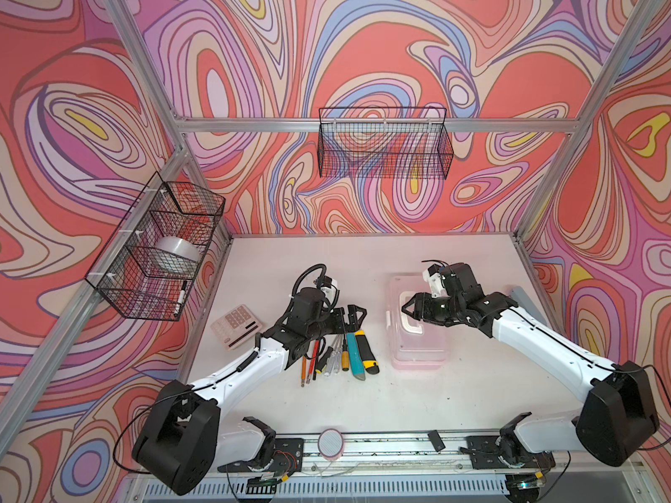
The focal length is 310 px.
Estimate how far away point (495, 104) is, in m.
0.908
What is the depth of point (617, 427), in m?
0.409
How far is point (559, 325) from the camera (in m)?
1.029
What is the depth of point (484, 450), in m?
0.750
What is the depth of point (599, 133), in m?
0.871
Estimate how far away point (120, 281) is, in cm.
67.4
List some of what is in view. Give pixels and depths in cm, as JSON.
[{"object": "pink calculator", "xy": [237, 325], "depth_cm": 95.1}, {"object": "grey tape roll", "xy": [175, 246], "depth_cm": 75.5}, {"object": "pink round tape dispenser", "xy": [331, 444], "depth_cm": 71.5}, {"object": "small black block on rail", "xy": [438, 444], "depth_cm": 76.4}]
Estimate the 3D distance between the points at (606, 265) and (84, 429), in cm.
128.3
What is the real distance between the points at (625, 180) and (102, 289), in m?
1.229
